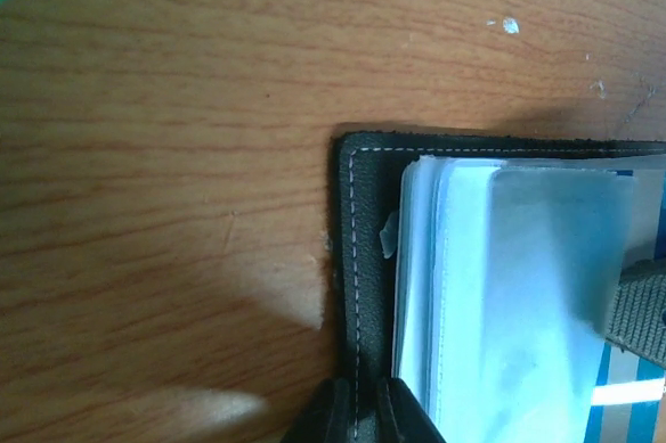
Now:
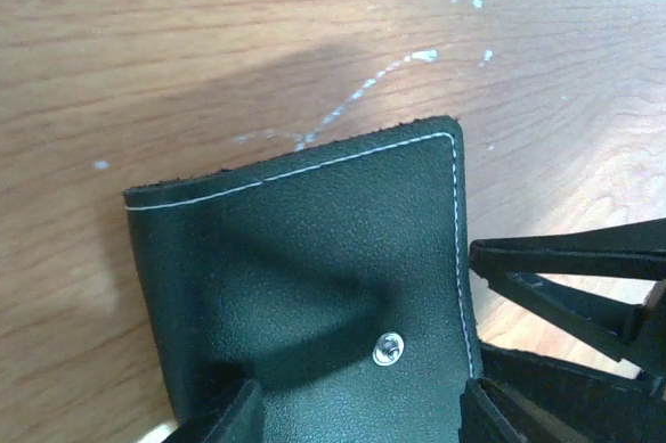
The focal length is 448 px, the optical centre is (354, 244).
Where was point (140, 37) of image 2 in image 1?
out of view
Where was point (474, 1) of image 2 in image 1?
out of view
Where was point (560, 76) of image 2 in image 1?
out of view
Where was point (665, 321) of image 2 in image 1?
out of view
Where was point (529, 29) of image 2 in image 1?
out of view
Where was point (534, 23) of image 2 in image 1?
out of view
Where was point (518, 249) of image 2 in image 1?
out of view
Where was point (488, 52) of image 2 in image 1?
out of view
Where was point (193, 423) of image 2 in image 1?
on the gripper
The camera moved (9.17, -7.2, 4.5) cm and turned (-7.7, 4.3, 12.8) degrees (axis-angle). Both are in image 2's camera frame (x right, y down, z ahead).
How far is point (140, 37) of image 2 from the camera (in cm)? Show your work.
Same point in image 1: out of view, so can't triangulate
Depth ≈ 8.5 cm
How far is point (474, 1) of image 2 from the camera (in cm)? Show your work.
Same point in image 1: out of view, so can't triangulate
Depth ≈ 15.2 cm
